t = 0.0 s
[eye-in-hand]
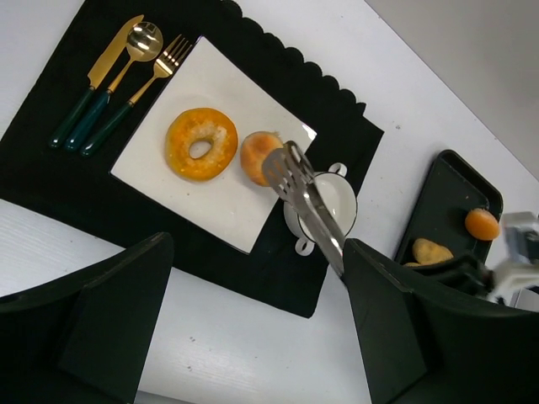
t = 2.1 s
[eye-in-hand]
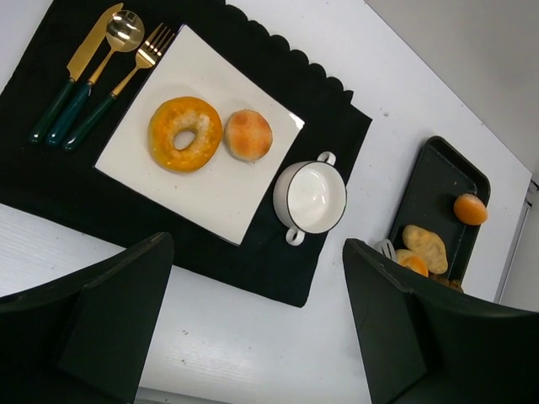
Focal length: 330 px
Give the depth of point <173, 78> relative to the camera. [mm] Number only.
417
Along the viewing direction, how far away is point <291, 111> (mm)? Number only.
501
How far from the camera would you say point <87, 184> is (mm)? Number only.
385
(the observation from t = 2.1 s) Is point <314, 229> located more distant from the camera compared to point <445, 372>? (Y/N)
Y
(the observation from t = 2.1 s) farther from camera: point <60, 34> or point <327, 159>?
point <327, 159>
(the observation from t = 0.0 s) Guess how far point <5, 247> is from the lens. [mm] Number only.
363
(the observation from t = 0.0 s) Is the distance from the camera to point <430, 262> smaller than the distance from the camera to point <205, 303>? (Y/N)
N
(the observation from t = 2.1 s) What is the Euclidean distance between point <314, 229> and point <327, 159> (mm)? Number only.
107
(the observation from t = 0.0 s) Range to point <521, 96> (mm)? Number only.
601
